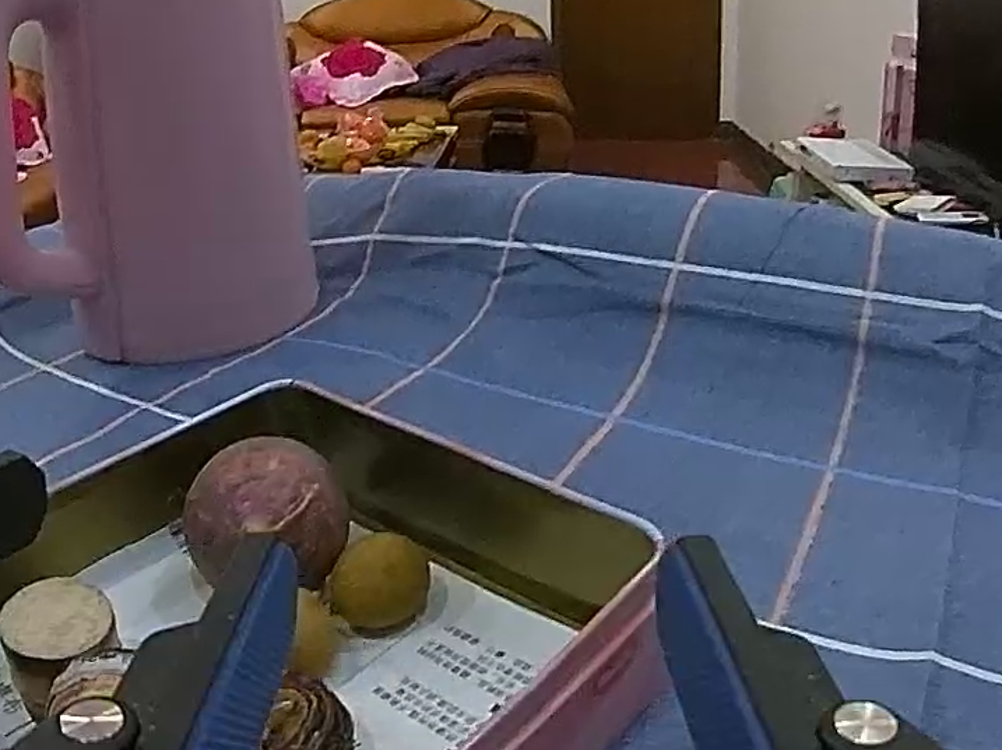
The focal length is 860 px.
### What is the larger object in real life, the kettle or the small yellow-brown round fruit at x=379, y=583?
The kettle

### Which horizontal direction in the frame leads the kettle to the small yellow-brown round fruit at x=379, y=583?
Right

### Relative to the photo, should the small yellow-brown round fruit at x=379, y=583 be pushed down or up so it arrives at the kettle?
Up

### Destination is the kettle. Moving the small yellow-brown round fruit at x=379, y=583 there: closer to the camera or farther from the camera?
Farther

